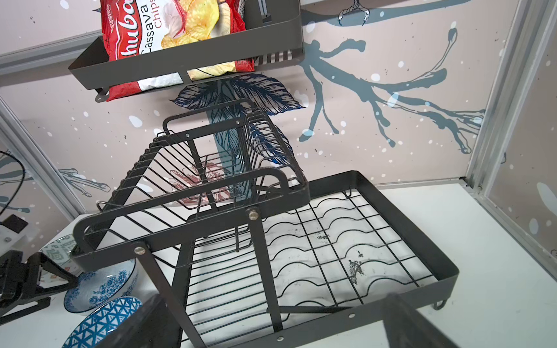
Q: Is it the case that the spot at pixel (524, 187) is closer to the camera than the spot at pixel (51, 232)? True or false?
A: True.
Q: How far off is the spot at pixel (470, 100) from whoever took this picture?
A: 48.4 centimeters.
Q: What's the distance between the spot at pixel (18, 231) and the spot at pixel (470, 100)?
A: 88.3 centimeters.
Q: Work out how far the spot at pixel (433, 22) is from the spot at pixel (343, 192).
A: 36.1 centimeters.
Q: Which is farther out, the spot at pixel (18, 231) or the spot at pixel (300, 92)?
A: The spot at pixel (300, 92).
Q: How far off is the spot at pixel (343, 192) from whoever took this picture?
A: 54.0 centimeters.
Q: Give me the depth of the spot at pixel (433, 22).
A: 42.8 centimeters.
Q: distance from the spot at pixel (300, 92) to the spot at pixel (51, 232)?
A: 86.1 centimeters.
